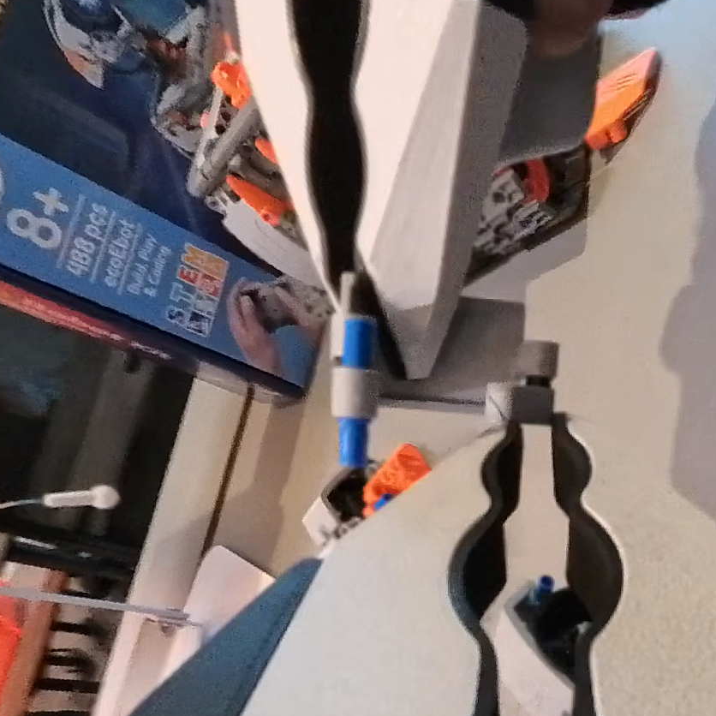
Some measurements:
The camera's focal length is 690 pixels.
The depth of the spot at <272, 237> minus the depth of the spot at <353, 402> comes out to 211 millimetres.
For the spot at <74, 409> versus the spot at <434, 605>, the deeper object is the spot at <74, 409>.
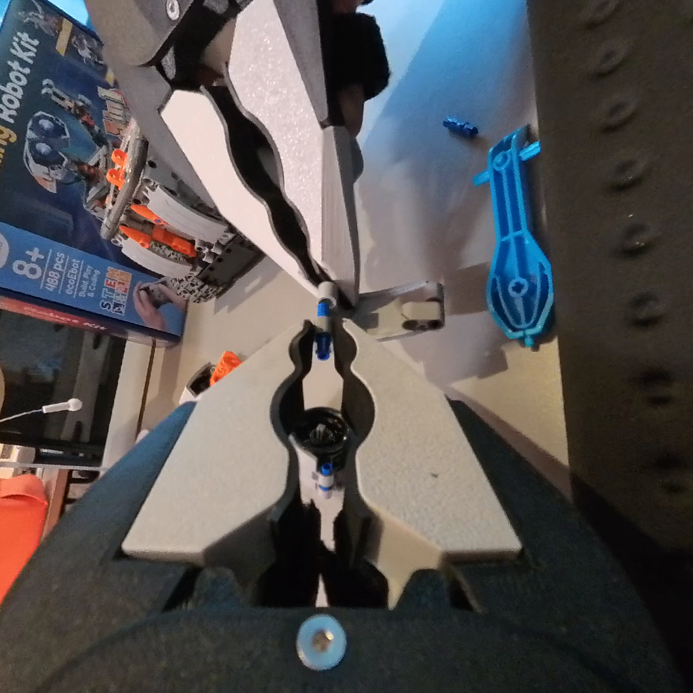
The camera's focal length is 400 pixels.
The depth of the spot at <463, 6> minus the depth of the spot at <166, 145> comes out to 72 millimetres.
For the spot at <294, 332> versus the spot at <112, 516>, the deeper object is the spot at <294, 332>.
